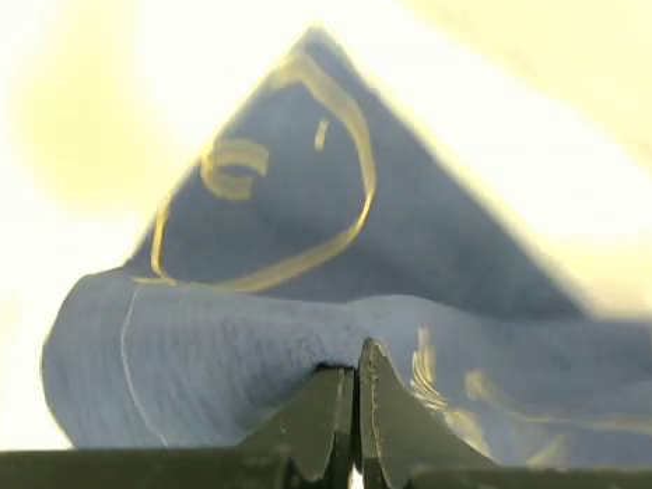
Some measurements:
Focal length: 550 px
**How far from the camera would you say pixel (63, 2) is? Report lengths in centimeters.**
29.4 cm.

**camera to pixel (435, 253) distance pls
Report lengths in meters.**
0.395 m.

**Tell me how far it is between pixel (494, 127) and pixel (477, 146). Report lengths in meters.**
0.020 m.

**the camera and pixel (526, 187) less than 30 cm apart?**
No.

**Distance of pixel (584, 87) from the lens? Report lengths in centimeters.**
38.9 cm.

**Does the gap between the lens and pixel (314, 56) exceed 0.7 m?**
No.

